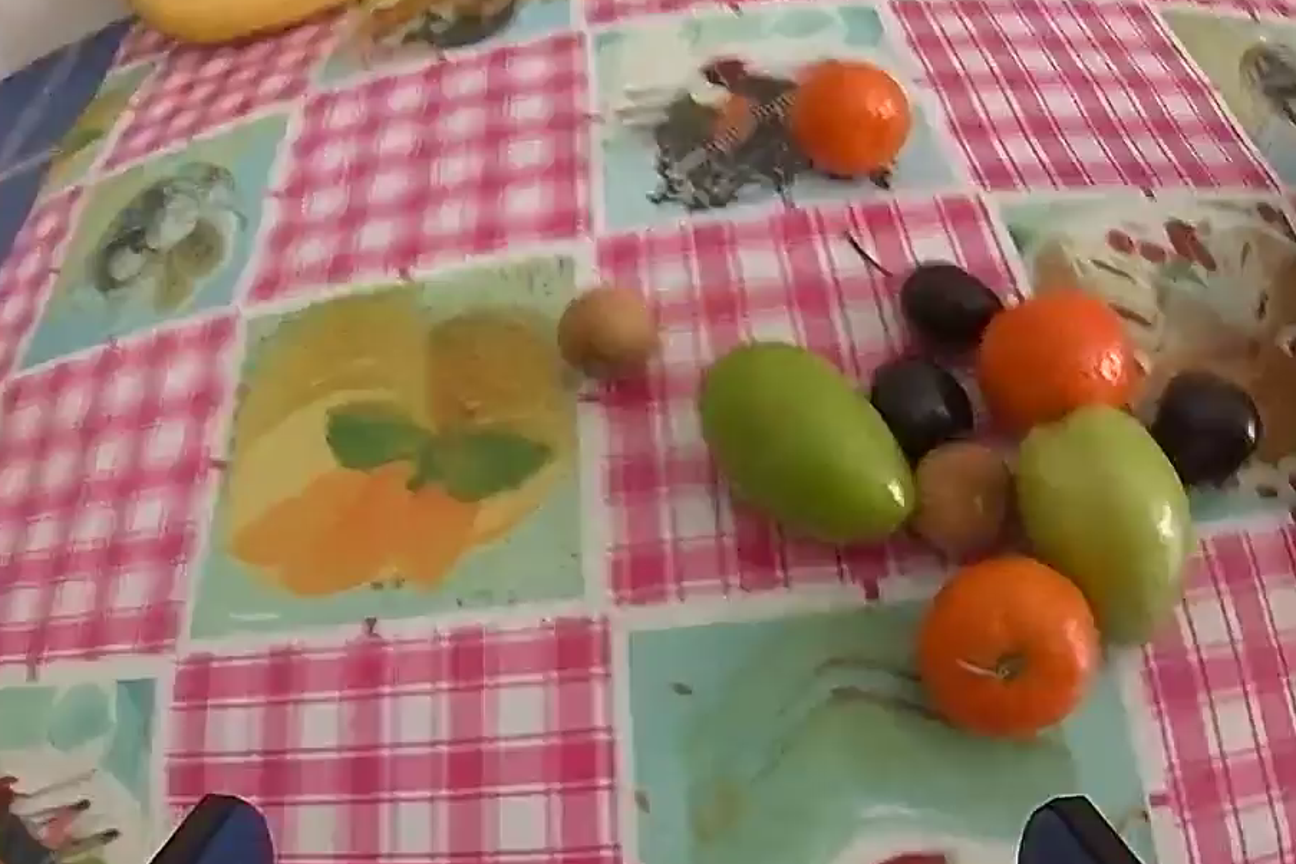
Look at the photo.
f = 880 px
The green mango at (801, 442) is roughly 0.04 metres across.
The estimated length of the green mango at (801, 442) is 0.06 metres.
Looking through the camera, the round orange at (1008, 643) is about 0.17 metres away.
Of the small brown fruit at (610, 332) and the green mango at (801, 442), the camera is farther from the small brown fruit.
